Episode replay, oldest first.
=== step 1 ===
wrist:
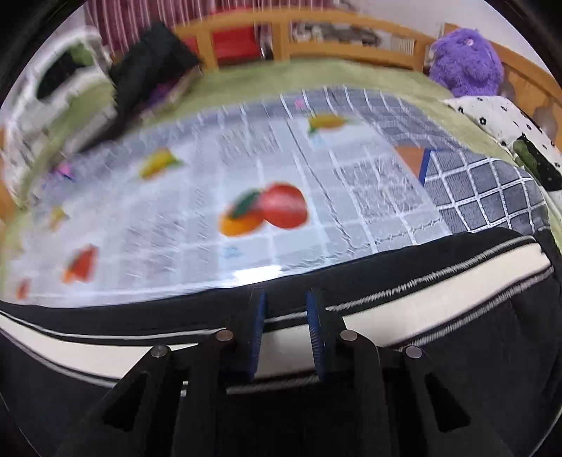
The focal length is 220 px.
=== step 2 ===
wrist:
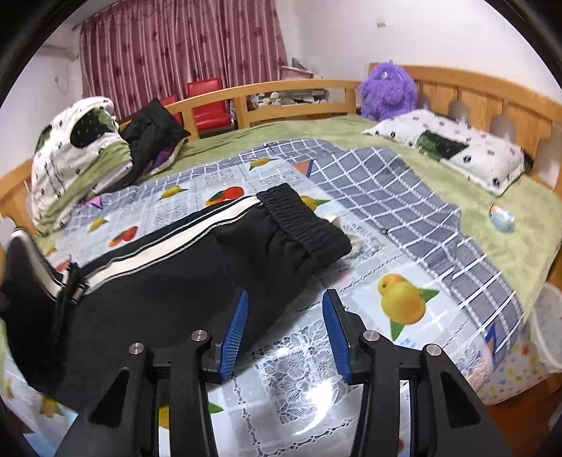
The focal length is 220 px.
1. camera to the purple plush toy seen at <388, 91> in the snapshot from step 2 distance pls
0.811 m.
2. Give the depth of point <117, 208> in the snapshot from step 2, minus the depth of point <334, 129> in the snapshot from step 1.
0.226 m.
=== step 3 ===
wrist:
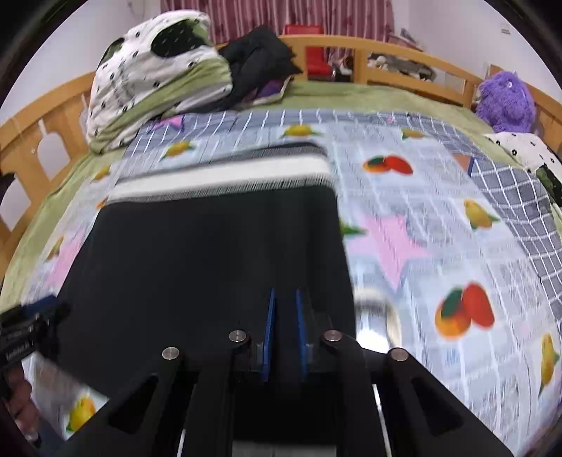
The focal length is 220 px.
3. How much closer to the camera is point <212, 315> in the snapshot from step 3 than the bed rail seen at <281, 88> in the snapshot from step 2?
0.799 m.
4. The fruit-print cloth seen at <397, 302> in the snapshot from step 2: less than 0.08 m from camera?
No.
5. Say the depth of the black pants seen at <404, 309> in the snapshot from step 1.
0.118 m.
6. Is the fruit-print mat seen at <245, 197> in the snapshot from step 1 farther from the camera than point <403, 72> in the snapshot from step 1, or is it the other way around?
Point <403, 72> in the snapshot from step 1.
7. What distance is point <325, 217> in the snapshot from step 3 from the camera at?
0.158 m.
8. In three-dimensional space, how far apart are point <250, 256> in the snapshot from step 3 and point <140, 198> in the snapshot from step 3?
0.169 m.
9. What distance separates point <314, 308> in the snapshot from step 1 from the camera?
0.101 m.
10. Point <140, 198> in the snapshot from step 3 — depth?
0.214 m.
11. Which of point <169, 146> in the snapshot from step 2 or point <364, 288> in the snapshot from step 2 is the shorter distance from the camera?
Point <364, 288> in the snapshot from step 2.
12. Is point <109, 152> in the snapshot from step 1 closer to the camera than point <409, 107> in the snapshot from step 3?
Yes.
